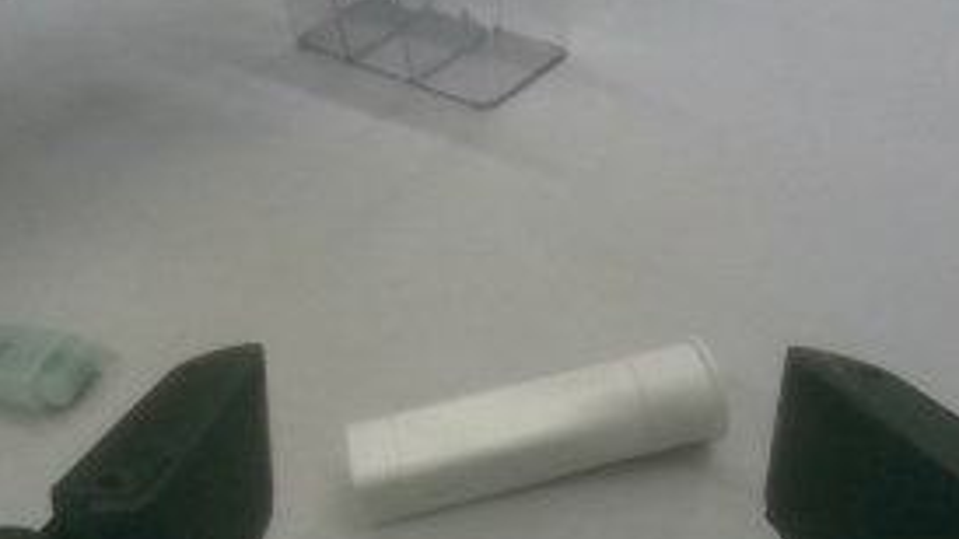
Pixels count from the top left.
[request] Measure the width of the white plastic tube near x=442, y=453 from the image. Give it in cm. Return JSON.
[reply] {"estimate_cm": 2.3}
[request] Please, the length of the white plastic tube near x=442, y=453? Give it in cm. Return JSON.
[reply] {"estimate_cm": 8.7}
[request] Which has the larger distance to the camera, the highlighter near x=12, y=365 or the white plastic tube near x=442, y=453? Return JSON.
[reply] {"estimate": "highlighter"}
